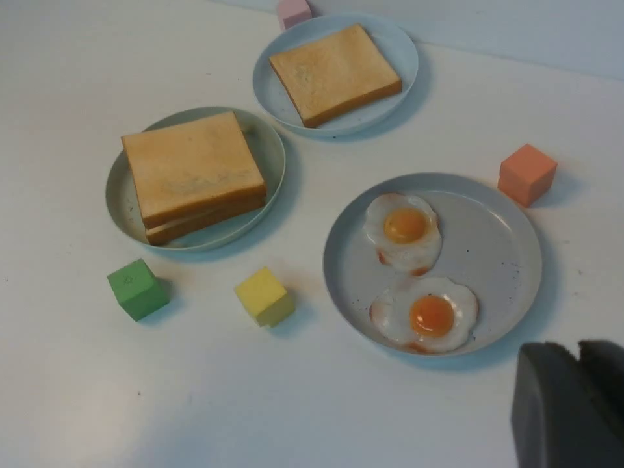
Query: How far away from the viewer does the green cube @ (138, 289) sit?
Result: In this image, the depth of the green cube @ (138, 289) is roughly 519mm.
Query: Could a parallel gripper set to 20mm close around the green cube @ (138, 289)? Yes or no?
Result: No
